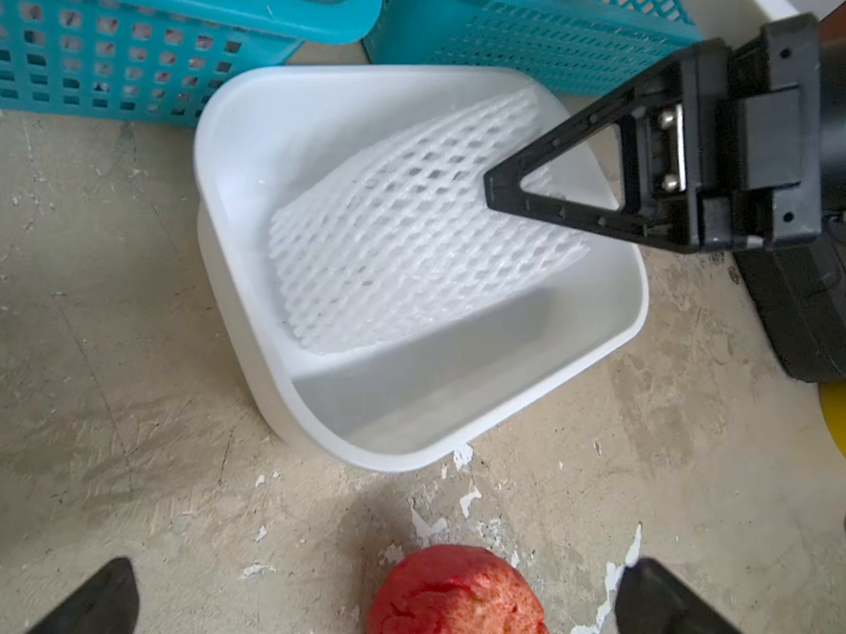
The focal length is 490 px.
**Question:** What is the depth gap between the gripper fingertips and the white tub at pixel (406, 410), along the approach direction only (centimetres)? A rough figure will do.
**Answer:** 15 cm

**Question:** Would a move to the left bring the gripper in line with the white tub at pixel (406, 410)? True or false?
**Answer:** False

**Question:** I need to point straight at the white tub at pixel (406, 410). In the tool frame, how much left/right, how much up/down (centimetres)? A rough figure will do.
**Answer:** Right by 1 cm, down by 7 cm

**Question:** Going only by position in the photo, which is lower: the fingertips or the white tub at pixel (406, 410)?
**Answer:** The fingertips

